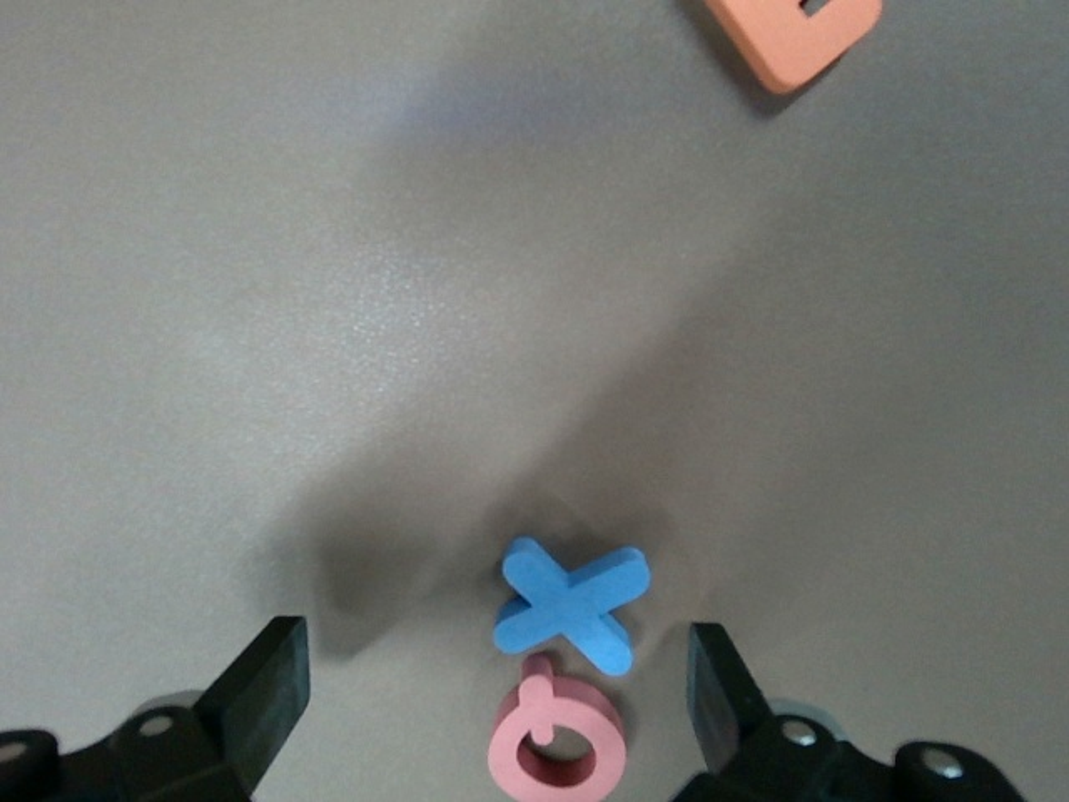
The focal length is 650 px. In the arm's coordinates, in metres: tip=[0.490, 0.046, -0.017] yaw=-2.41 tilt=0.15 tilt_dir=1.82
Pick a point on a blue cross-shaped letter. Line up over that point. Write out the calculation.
Blue cross-shaped letter: pixel (562, 602)
Going straight down, the gripper lands at: (499, 653)
Offset right in the image ≈ 0.017 m
Offset up in the image ≈ 0.024 m
Image right, in the arm's axes = (cos(yaw), sin(yaw)) = (cos(-2.41), sin(-2.41)) = (-0.744, -0.668)
Image up, in the arm's axes = (-sin(yaw), cos(yaw)) = (0.668, -0.744)
Move = offset right × image right + offset up × image up = 0.017 × (-0.744, -0.668) + 0.024 × (0.668, -0.744) = (0.003, -0.029) m
Goal = tip + move = (0.490, 0.046) + (0.003, -0.029) = (0.493, 0.017) m
Length of the move = √(0.003² + (-0.029)²) = 0.029 m
Lined up before the move (within 0.02 m)? 0.029 ≥ 0.02, so no
